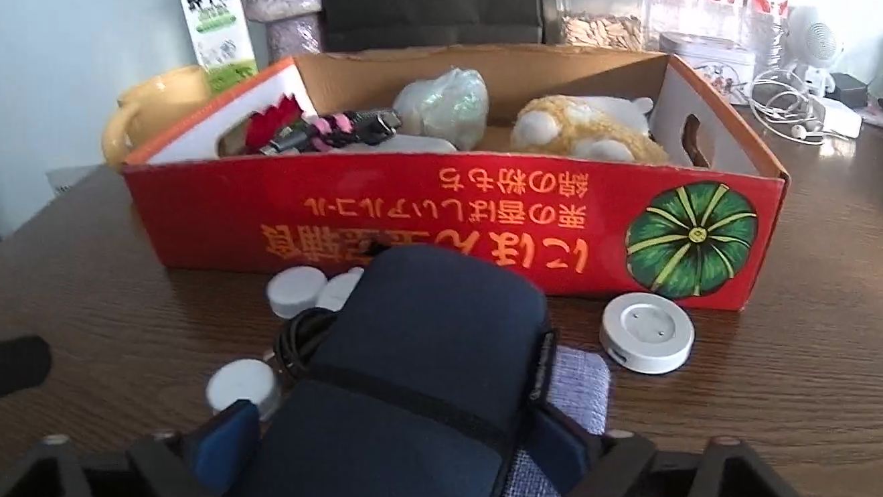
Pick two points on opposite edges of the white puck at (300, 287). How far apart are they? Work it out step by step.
Actual span ≈ 2.9 cm
Edge pixels: (270, 303), (324, 276)
Apparent span = √((324 - 270)² + (303 - 276)²) = 60 px
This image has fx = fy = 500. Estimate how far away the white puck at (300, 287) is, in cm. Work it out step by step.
Depth = focal length · actual span / apparent span = 500 · 2.9 / 60 = 24.2 cm
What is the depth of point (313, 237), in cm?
23.7
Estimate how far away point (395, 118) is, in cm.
30.0
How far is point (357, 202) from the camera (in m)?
0.21
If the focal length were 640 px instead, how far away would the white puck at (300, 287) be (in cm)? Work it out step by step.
Depth = focal length · actual span / apparent span = 640 · 2.9 / 60 = 30.9 cm
